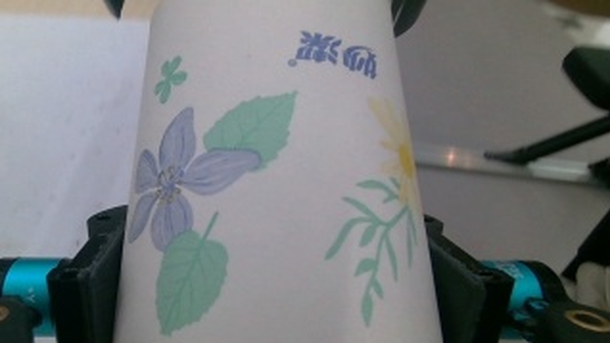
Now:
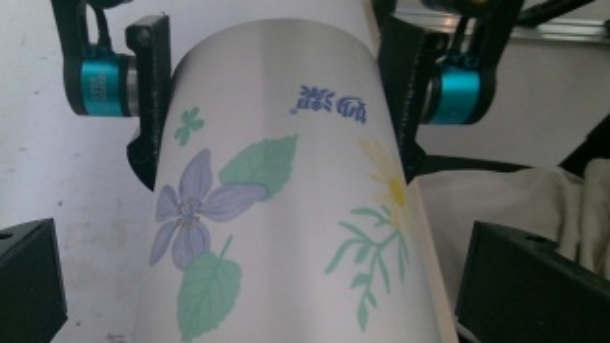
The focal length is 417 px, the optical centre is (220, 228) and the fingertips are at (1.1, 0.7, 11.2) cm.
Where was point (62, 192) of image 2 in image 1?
[80, 234]
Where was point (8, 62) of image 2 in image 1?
[54, 133]
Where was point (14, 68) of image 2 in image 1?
[57, 137]
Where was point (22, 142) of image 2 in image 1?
[54, 192]
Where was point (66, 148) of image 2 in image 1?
[90, 200]
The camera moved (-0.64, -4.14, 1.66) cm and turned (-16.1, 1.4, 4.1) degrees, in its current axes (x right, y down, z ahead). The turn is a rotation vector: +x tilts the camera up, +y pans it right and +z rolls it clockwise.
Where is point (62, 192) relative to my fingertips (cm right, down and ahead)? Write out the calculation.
Match in image 1: (80, 234)
Lens distortion: small
Corrected for the turn = (80, 234) rotated by (16.1, -1.4, -4.1) degrees = (60, 125)
Disparity in y = 125 - 192 = -67 px
Pixels from centre = 125 - 228 = -103 px
Depth = (focal length * move down - pixels from centre * move ahead) / disparity = (417 * (-4.14) - (-103) * 1.66) / (-67) = (-1726.38 - (-170.98)) / (-67) = -1555.4 / (-67) = 23.2 cm
Right of the camera = (x - centre x) * depth / focal length = (62 - 220) * 23.2 / 417 = -8.8 cm
Down from the camera = (y - centre y) * depth / focal length = (192 - 228) * 23.2 / 417 = -2.0 cm
From the fingertips = (right, down, depth) - fingertips = (-8.8, -2.0, 23.2) - (1.1, 0.7, 11.2) = (-9.9, -2.7, 12.0) cm
Between the fingers? no
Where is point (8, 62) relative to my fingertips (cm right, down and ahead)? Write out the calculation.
Match in image 1: (54, 133)
Lens distortion: small
Corrected for the turn = (54, 133) rotated by (16.1, -1.4, -4.1) degrees = (11, 10)
Disparity in y = 10 - 62 = -52 px
Pixels from centre = 10 - 228 = -218 px
Depth = (focal length * move down - pixels from centre * move ahead) / disparity = (417 * (-4.14) - (-218) * 1.66) / (-52) = (-1726.38 - (-361.88)) / (-52) = -1364.5 / (-52) = 26.2 cm
Right of the camera ≈ -13.4 cm
Down from the camera ≈ -10.6 cm
From the fingertips = (right, down, depth) - fingertips = (-13.4, -10.6, 26.2) - (1.1, 0.7, 11.2) = (-14.5, -11.3, 15.0) cm
Between the fingers? no
